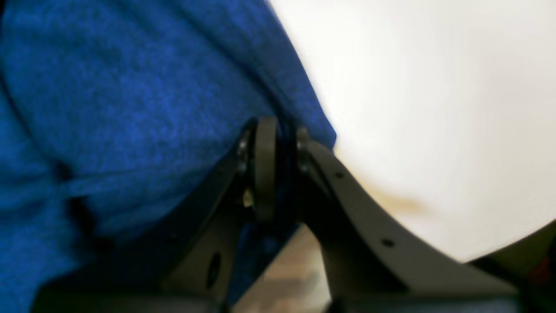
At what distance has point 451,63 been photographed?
12.5 cm

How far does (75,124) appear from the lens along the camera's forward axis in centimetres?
10.5

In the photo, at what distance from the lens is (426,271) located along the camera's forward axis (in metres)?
0.048

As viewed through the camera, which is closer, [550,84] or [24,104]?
[24,104]

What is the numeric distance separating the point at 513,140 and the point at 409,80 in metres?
0.084

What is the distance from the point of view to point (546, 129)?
14.6 centimetres

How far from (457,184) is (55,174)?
0.212 metres

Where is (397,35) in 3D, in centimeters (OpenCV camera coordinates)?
(5.9, -6.0, 11.8)

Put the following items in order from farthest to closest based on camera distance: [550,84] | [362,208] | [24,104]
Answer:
[550,84], [24,104], [362,208]

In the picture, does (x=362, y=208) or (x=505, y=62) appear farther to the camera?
(x=505, y=62)

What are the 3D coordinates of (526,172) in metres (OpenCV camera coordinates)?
(0.161, 0.010, 0.152)

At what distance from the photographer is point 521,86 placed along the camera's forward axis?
0.446ft

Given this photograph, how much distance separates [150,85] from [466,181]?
183 millimetres

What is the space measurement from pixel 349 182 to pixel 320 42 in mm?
73

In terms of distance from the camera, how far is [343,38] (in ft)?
0.380

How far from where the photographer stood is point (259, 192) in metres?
0.096

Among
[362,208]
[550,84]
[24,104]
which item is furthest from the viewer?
[550,84]

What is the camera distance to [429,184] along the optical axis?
14.0 centimetres

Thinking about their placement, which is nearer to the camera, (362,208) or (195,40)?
(362,208)

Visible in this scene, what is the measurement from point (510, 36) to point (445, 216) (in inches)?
4.26

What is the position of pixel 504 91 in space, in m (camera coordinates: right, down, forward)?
(0.129, -0.037, 0.134)

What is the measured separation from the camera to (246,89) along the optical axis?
4.48 inches

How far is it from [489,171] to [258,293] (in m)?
0.159
